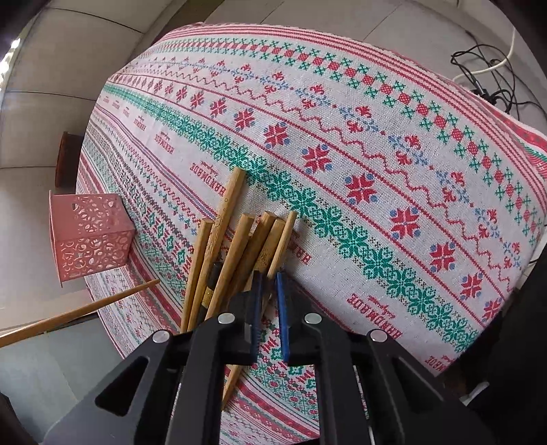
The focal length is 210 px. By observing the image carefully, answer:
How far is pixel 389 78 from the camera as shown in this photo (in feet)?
0.261

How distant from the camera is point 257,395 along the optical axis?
0.142m

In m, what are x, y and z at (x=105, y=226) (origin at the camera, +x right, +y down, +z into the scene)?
(-0.173, 0.000, 0.173)

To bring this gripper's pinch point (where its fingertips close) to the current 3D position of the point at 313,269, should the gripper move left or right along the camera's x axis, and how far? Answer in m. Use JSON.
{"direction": "right", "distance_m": 0.023}

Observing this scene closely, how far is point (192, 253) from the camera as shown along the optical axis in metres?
0.155

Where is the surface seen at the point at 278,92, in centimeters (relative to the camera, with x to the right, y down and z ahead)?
(0.5, -8.2, 11.2)

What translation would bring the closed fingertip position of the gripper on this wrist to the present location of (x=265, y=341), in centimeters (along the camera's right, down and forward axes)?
(-0.4, 4.4, 0.3)

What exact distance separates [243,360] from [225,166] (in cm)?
11.4

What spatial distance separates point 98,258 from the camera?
0.575 ft

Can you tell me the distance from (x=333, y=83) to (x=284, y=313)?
0.121 meters

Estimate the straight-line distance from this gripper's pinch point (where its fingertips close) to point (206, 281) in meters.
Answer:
0.047

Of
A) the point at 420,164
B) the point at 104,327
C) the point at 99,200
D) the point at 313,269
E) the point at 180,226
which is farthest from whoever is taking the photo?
the point at 104,327

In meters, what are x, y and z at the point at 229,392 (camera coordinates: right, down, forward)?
(-0.040, 0.160, 0.154)

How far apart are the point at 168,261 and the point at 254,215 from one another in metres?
0.102

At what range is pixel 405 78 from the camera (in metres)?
0.075

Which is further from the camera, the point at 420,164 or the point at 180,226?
the point at 180,226

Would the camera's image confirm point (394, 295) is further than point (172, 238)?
No

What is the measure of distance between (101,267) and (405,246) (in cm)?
28.5

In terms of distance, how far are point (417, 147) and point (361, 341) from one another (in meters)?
0.093

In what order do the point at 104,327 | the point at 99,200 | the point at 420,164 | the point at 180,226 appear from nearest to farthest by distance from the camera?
the point at 420,164
the point at 180,226
the point at 99,200
the point at 104,327

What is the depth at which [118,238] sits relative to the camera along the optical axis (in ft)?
0.613

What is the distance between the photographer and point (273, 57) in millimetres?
109

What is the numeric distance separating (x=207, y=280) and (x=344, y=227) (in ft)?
0.322

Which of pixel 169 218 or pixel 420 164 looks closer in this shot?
pixel 420 164

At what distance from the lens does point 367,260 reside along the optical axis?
0.099m

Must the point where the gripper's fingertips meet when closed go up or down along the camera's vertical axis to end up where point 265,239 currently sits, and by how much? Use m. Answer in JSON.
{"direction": "up", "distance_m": 0.029}

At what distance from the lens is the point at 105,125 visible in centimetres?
24.8
